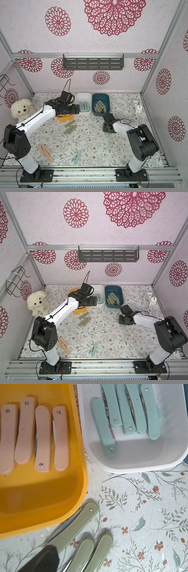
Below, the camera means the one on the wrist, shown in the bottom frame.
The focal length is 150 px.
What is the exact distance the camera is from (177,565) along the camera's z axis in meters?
0.25

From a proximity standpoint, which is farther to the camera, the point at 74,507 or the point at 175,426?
the point at 175,426

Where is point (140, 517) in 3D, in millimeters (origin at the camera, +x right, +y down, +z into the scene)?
(81, 64, 259)

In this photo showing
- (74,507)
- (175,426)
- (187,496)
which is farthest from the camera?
(187,496)

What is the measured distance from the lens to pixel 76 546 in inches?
10.37

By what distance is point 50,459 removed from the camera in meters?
0.26

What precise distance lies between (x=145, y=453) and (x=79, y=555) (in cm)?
18.8

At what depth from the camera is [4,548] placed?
0.869ft

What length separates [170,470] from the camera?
259mm

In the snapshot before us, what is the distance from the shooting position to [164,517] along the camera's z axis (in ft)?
0.84

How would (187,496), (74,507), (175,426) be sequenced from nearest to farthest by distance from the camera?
(74,507), (175,426), (187,496)

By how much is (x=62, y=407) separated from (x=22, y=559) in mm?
227

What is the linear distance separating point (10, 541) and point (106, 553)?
0.467ft

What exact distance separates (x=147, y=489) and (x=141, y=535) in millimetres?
76

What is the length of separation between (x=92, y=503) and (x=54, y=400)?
172 mm

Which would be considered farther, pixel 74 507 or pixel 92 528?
pixel 92 528

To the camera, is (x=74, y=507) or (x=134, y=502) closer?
(x=74, y=507)

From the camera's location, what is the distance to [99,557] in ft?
0.84

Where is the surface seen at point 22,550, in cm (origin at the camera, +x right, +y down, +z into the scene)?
(-9.9, 9.9, 26.3)

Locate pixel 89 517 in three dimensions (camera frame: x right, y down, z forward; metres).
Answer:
(-0.004, 0.059, 0.256)

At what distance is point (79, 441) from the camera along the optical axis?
20.4 cm

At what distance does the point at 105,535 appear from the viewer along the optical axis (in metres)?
0.25

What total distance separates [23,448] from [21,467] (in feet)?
0.09
